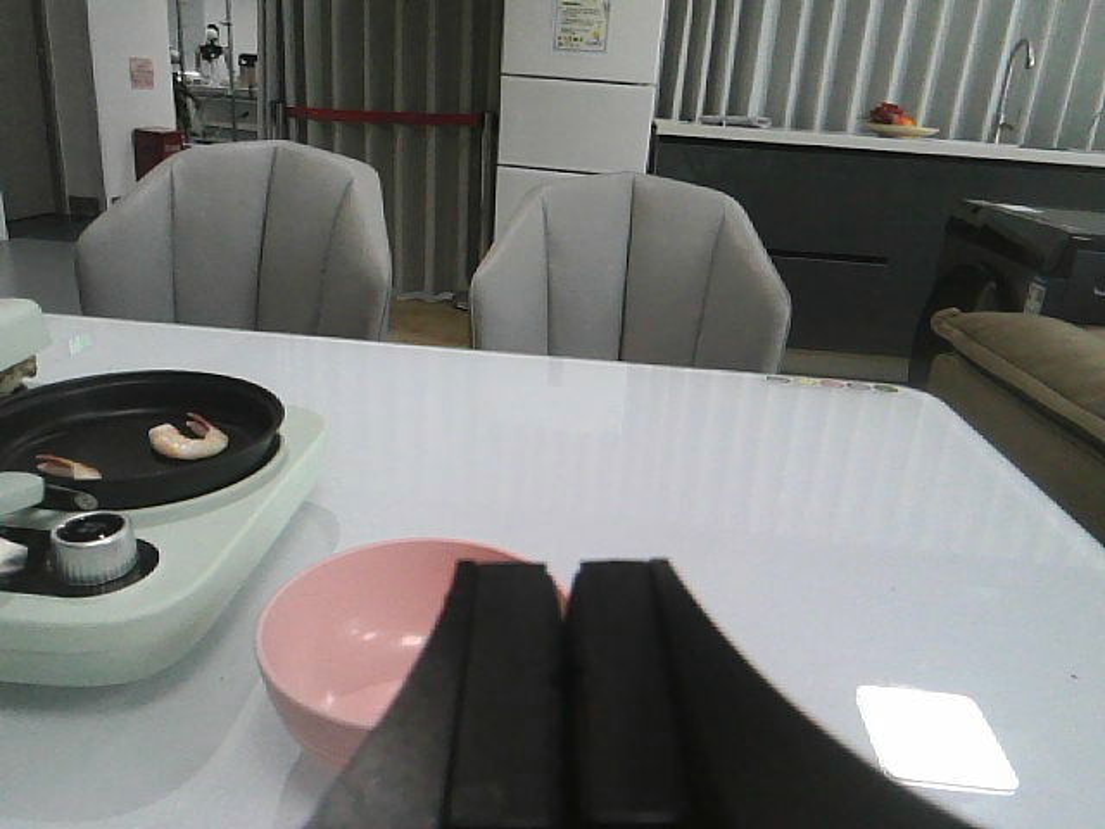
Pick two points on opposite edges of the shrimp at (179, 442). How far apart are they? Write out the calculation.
Real size ≈ 3.8 cm
Endpoints: (157, 452), (216, 427)
Size in pixels = √((216 − 157)² + (452 − 427)²) = 64 px
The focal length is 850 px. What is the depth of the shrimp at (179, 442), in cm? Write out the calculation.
Depth = focal length × real size ÷ size in pixels = 850 × 3.8 ÷ 64 = 50.5 cm
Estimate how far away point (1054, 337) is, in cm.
143.4
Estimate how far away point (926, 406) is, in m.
0.850
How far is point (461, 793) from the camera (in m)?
0.073
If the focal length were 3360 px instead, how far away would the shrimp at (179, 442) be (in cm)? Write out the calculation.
Depth = focal length × real size ÷ size in pixels = 3360 × 3.8 ÷ 64 = 199.5 cm
